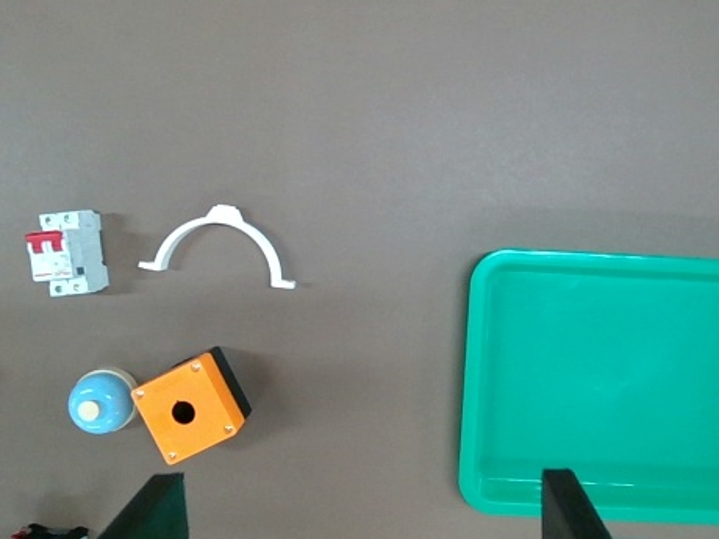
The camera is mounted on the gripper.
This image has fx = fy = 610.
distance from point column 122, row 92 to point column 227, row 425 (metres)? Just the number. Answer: 0.337
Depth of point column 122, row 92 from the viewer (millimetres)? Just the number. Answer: 604
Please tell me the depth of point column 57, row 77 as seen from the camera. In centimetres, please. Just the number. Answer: 60.7
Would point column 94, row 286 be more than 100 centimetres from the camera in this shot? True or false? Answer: false
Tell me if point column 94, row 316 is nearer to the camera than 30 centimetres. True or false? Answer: false
